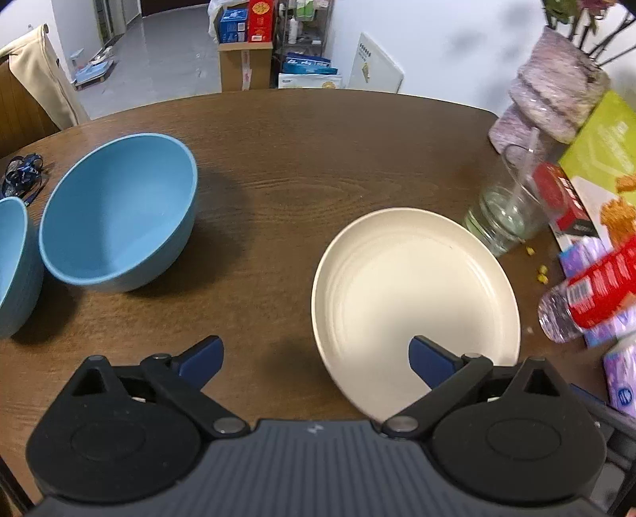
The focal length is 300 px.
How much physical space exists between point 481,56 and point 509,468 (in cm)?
77.4

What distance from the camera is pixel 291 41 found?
1.439 meters

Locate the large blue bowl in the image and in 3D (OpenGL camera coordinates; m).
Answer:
[119, 210], at (-0.201, 0.057, -0.249)

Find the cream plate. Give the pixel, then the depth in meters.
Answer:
(413,286), 0.267 meters

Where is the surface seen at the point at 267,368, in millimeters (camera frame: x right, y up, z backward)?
(-40, -80, -223)

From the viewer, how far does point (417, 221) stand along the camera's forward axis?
0.282m

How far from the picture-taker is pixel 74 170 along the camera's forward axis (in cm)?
19.8

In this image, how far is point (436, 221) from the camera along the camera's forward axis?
0.922 feet

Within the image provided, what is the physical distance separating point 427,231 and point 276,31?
1.677 meters

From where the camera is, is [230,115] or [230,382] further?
[230,115]

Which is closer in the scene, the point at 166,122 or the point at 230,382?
the point at 230,382

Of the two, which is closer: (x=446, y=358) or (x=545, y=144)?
(x=446, y=358)

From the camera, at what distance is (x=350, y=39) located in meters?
1.148

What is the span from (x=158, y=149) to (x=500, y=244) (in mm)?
356

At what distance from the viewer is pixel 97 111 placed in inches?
56.94

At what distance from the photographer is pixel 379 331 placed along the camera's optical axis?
9.64 inches

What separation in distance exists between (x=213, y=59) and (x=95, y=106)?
3.242 feet

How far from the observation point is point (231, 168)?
1.017 feet

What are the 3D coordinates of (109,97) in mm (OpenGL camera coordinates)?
(-1549, 1261, -1531)
